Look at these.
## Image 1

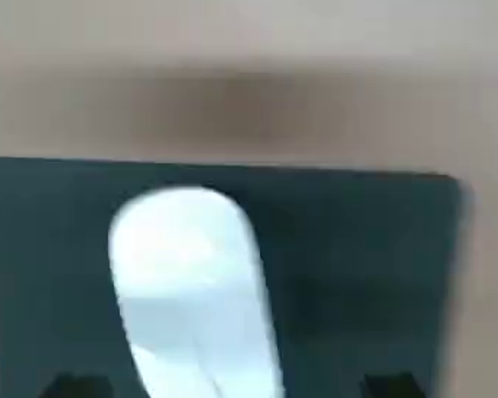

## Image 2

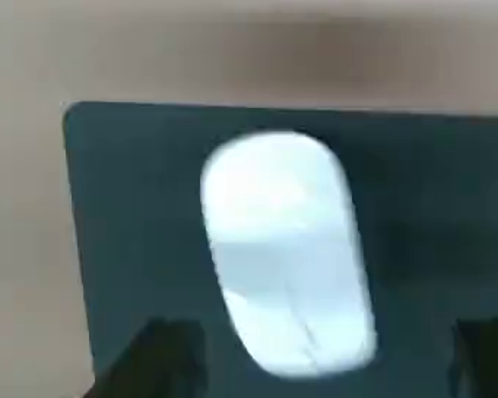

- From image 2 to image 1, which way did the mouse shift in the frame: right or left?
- Left.
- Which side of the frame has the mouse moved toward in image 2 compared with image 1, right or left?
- Right.
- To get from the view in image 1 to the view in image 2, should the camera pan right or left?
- Left.
